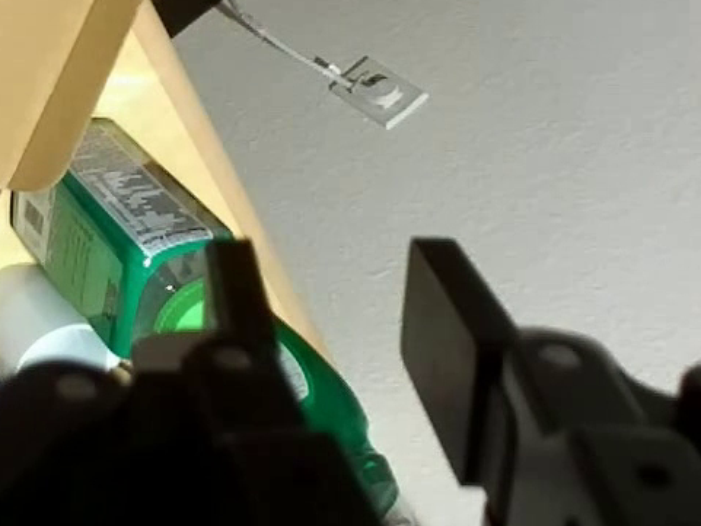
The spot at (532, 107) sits 140.1 cm from the camera.
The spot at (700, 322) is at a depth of 117.7 cm.
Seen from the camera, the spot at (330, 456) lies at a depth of 10.3 cm.
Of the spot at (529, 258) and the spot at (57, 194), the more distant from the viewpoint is the spot at (529, 258).
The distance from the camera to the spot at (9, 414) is 11.1 cm.
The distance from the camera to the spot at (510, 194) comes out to 133.8 cm.
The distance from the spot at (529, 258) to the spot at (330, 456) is 119.5 cm.
